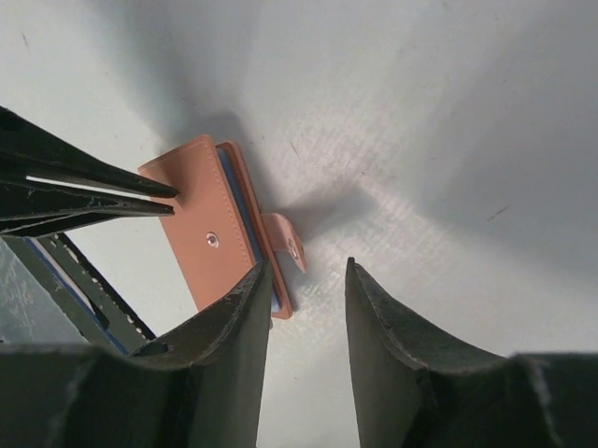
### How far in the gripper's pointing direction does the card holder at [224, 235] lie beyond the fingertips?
About 46mm

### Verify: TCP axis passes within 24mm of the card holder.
No

